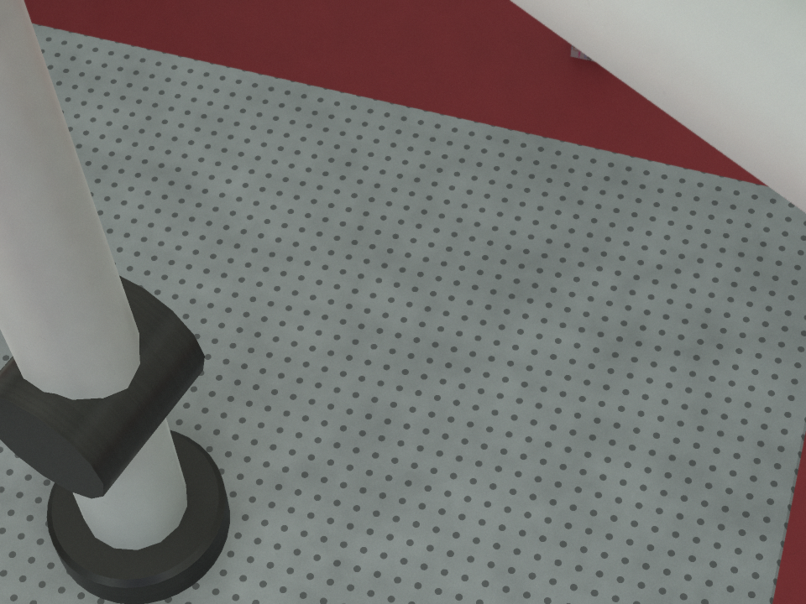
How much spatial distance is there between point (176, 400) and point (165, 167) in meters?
0.362

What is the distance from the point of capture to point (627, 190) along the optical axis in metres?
1.231

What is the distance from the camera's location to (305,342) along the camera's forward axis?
45.69 inches

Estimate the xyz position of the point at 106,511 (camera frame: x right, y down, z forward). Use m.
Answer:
(-0.184, 0.130, 0.989)

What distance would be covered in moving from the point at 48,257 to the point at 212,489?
12.72 inches

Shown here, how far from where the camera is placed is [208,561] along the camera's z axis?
1.051 m

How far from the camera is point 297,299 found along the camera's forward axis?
118.1 cm

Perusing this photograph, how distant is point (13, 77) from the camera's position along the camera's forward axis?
2.242ft

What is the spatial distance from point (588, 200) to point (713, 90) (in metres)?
0.822

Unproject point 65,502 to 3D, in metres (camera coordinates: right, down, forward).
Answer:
(-0.223, 0.132, 1.054)

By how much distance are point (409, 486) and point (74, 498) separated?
0.225 metres

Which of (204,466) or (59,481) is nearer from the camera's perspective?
(59,481)

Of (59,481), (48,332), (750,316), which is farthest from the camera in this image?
(750,316)

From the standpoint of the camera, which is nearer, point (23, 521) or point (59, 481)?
point (59, 481)

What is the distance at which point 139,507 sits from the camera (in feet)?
3.249

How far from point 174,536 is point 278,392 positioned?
0.146 metres

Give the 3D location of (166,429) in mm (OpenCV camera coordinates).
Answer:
(-145, 78, 978)

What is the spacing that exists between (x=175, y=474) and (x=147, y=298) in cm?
15.0

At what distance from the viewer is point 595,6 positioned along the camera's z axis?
1.334 feet

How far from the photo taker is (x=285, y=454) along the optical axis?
111.0 centimetres

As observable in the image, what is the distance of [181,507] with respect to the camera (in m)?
1.040

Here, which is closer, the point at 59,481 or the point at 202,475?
the point at 59,481

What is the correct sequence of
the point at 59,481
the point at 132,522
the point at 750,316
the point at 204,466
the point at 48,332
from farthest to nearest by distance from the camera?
1. the point at 750,316
2. the point at 204,466
3. the point at 132,522
4. the point at 59,481
5. the point at 48,332
